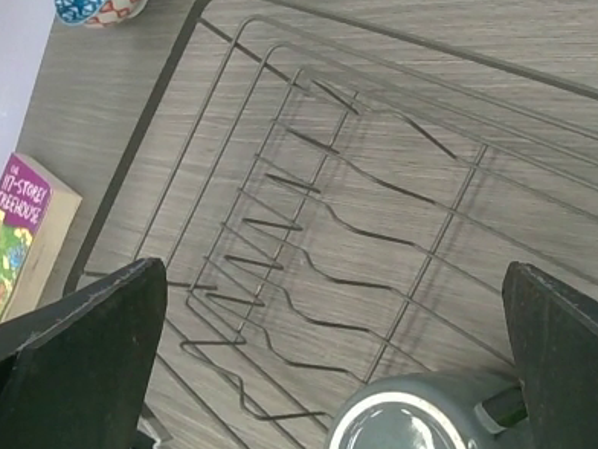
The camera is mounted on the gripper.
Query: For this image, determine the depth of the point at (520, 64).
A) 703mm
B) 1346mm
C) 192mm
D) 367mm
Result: D) 367mm
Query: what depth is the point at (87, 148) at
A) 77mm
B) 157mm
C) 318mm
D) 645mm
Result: D) 645mm
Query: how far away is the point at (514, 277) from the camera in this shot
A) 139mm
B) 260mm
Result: A) 139mm
